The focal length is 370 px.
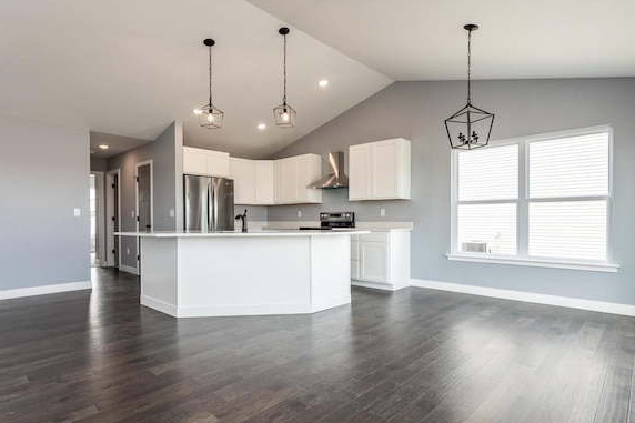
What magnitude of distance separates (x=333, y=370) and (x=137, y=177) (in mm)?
6067

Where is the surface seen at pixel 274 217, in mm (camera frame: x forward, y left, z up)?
(7998, 919, -117)

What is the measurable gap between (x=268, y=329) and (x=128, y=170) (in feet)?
18.1

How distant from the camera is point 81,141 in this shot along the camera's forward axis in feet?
18.8

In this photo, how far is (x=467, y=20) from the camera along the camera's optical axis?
3131 mm

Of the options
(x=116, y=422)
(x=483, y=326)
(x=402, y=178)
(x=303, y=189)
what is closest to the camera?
(x=116, y=422)

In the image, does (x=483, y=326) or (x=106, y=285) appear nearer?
(x=483, y=326)

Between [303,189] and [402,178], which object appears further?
[303,189]

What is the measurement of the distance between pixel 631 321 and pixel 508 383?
2.35m

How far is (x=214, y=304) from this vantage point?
3.99 metres

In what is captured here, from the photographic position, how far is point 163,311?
419cm

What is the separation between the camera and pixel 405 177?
5.56 metres

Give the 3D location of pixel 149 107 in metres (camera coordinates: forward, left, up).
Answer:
(5.42, 2.46, 1.53)

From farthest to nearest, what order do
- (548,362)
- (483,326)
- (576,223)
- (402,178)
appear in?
(402,178), (576,223), (483,326), (548,362)

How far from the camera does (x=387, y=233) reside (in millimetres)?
5260

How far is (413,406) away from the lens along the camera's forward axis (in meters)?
2.11

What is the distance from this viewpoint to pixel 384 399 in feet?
7.20

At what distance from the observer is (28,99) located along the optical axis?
189 inches

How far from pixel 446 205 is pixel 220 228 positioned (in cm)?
386

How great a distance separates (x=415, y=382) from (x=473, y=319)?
5.63 ft

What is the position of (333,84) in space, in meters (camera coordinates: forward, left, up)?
(5.58, -0.25, 1.95)

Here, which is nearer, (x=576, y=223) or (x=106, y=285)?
(x=576, y=223)

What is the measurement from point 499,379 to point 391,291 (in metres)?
2.82
